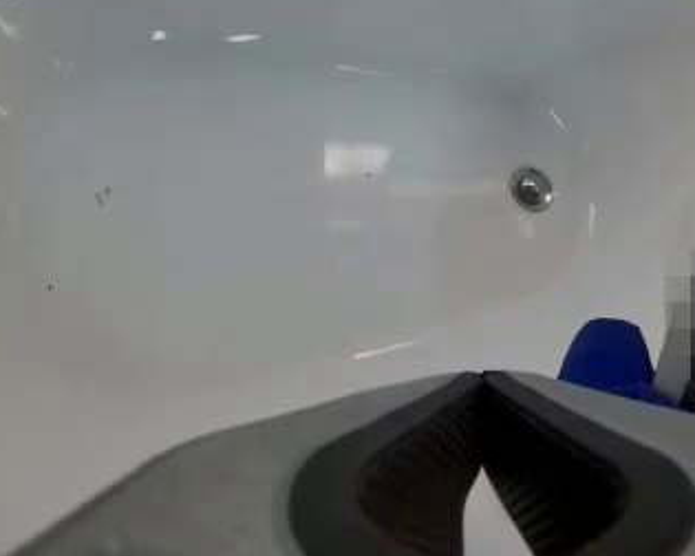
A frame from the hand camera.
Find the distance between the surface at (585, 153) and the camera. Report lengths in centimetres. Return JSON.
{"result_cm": 36}
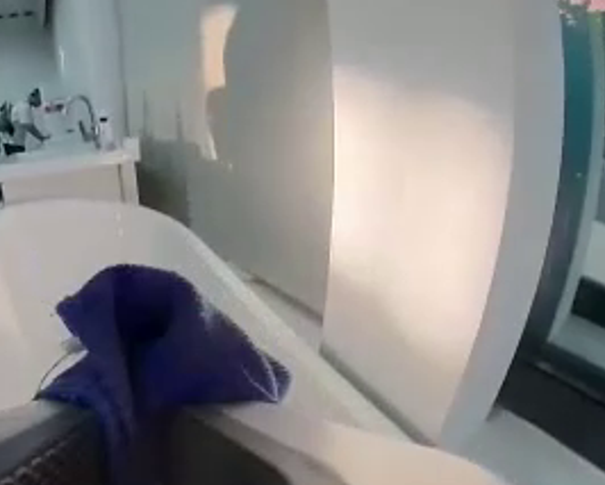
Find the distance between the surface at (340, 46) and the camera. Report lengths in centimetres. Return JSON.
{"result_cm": 38}
